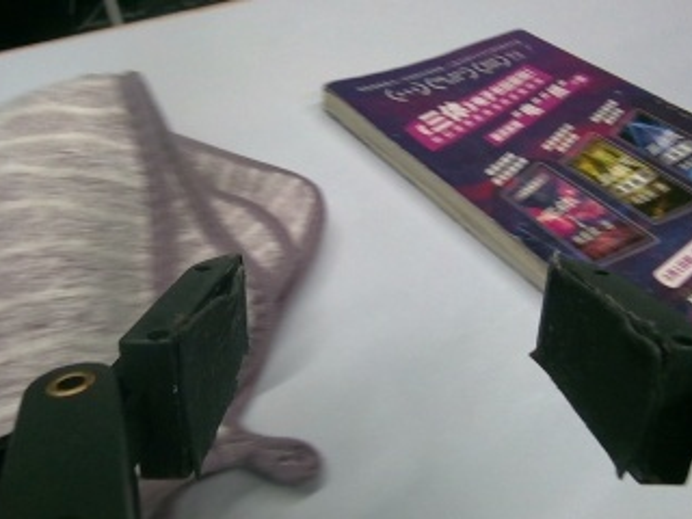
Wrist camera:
Can you measure the cloth at (29,228) to the point at (453,191) (mm)?
~176 mm

Using depth, how far is the magazine at (582,163) from the point at (293,344) (mm)?
My estimate is 187 mm.

Measure the straight-line distance from the point at (7,59) to the point at (264,98). Use mm.
I'd say 190 mm.

Quick check: how far is the point at (104,163) from the point at (509,251) (mm)?
approx 168 mm

Give me the depth of the point at (104,163). Use mm.
I'd estimate 151 mm.

What distance separates the cloth at (29,228) from the camera (mm)?
137 mm.

